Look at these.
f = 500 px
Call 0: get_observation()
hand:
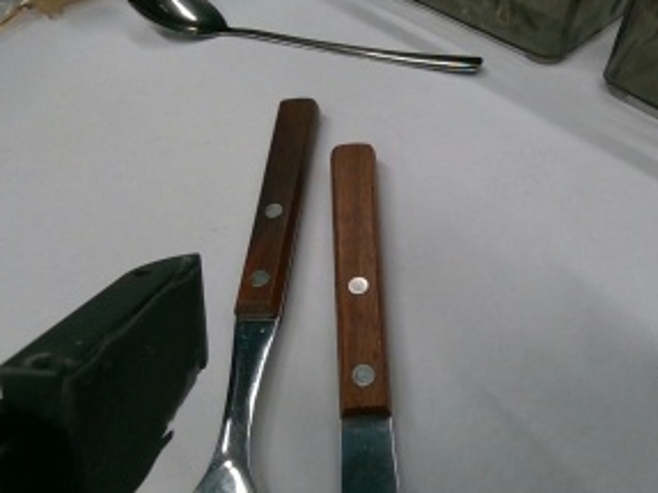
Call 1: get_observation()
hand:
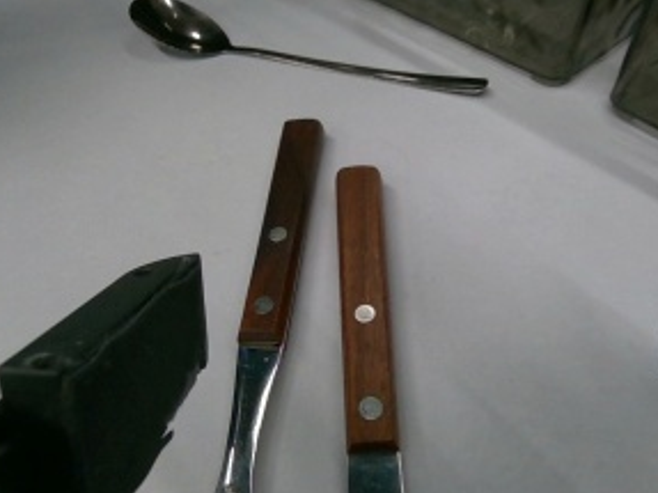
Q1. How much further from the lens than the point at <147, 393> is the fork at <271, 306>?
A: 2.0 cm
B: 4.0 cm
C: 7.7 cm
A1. C

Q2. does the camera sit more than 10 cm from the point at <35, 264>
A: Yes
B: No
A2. A

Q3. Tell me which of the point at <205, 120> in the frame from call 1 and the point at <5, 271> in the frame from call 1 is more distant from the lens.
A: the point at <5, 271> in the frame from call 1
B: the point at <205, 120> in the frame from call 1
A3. B

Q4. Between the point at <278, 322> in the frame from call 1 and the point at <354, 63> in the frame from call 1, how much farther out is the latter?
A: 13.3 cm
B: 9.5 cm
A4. B

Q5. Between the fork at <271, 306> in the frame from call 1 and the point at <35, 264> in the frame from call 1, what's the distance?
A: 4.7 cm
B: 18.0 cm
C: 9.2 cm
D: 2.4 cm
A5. C

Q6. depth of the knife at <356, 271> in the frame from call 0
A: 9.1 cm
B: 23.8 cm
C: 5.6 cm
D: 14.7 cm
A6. D

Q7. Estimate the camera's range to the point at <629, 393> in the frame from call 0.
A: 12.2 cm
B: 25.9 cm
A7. A

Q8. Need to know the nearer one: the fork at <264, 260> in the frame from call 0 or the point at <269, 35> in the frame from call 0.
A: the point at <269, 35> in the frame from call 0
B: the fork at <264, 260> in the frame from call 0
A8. B

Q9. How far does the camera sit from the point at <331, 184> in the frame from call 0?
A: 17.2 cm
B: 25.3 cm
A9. A

